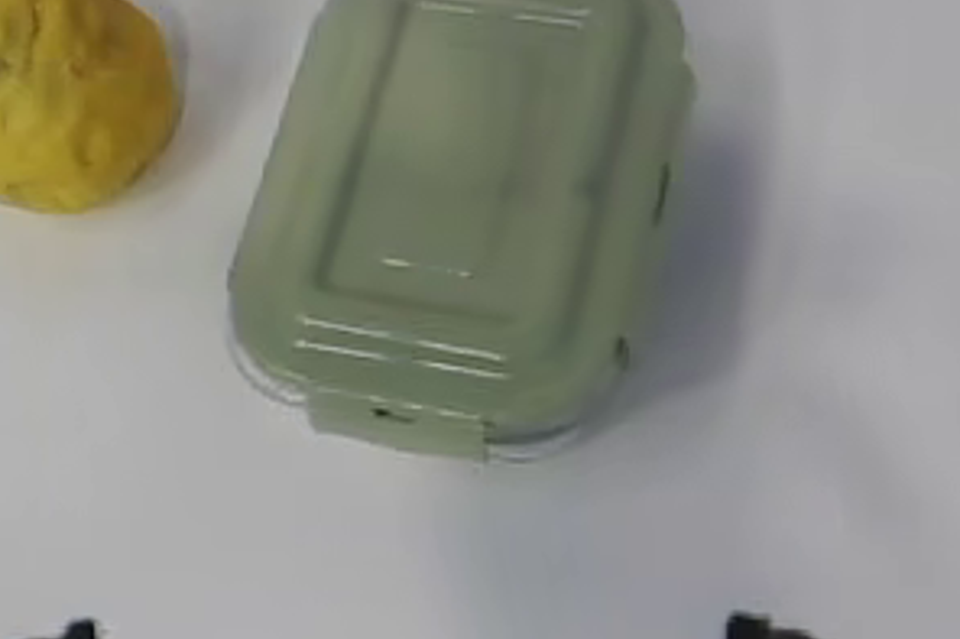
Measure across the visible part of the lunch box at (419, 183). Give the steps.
Actual size ≈ 10.7 cm
Edges: (275, 142), (664, 253)
Size in the image = sqrt((664 - 275)^2 + (253 - 142)^2) = 405 px
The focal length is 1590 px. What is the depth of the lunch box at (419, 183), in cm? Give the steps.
Depth = focal length * actual size / size in the image = 1590 * 10.7 / 405 = 42.0 cm
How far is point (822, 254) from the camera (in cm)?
45.2
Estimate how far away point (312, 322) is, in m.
0.393
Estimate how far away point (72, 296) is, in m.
0.478
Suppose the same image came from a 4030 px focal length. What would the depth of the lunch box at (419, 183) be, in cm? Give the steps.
Depth = focal length * actual size / size in the image = 4030 * 10.7 / 405 = 106.5 cm
